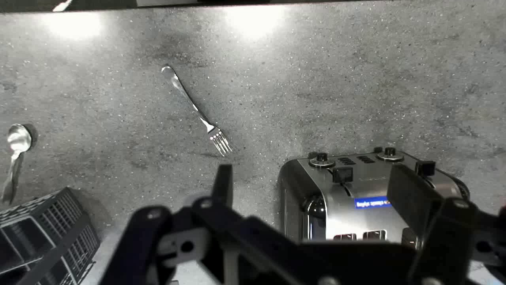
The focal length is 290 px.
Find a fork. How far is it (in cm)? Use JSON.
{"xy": [216, 137], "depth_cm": 57.0}
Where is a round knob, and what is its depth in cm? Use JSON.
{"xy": [389, 149], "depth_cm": 56.4}
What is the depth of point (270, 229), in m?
0.09
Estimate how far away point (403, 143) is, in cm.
62.4
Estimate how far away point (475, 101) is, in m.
0.62
